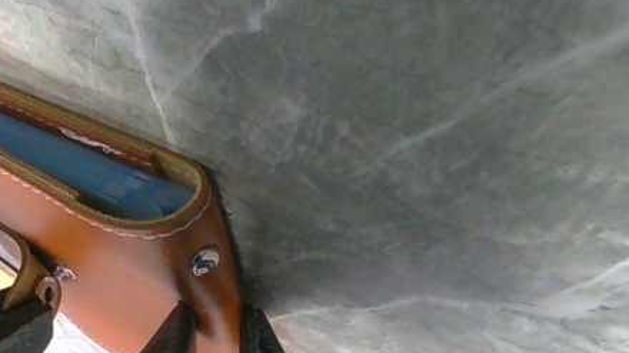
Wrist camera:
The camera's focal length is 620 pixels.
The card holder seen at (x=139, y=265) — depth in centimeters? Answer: 12.5 centimeters
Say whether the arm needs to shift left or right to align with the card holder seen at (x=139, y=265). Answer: left
